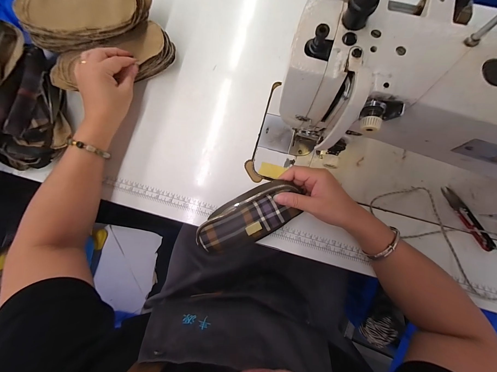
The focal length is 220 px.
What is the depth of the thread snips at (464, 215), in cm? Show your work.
Edges: (444, 187), (492, 250)
True size ~ 12.6 cm
Size in pixels = sqrt((492 - 444)**2 + (250 - 187)**2) = 79 px
Distance from the camera = focal length * true size / size in pixels = 220 * 12.6 / 79 = 35.1 cm
